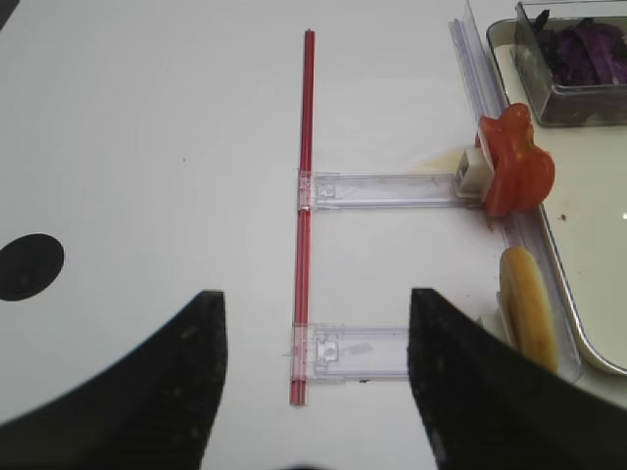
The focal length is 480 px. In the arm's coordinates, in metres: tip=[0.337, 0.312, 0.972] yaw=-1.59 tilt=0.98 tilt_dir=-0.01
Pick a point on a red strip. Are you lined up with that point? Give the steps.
Red strip: at (304, 232)
Where the gripper would land, going straight down: (321, 457)
Error right in the picture ≈ -0.011 m
Error up in the picture ≈ 0.165 m
Picture right, in the arm's axes = (cos(yaw), sin(yaw)) = (cos(-1.59), sin(-1.59)) = (-0.019, -1.000)
Picture up, in the arm's axes = (-sin(yaw), cos(yaw)) = (1.000, -0.019)
Move = error right × picture right + error up × picture up = -0.011 × (-0.019, -1.000) + 0.165 × (1.000, -0.019) = (0.165, 0.008) m
Goal = tip + move = (0.337, 0.312) + (0.165, 0.008) = (0.502, 0.320) m
Distance to move = √(0.165² + 0.008²) = 0.165 m
Lined up (within 0.02 m)? 0.165 ≥ 0.02, so no
